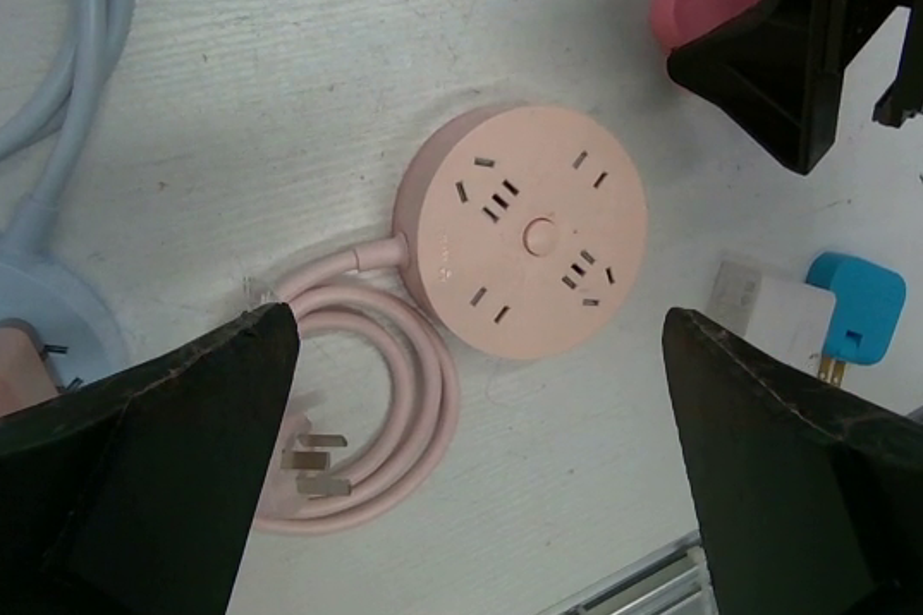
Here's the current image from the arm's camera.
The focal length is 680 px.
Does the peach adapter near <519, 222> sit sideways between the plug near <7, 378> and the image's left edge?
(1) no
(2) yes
1
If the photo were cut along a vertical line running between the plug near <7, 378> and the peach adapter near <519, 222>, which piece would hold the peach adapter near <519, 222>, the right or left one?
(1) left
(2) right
2
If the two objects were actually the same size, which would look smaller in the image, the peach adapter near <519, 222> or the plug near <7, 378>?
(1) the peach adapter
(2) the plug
1
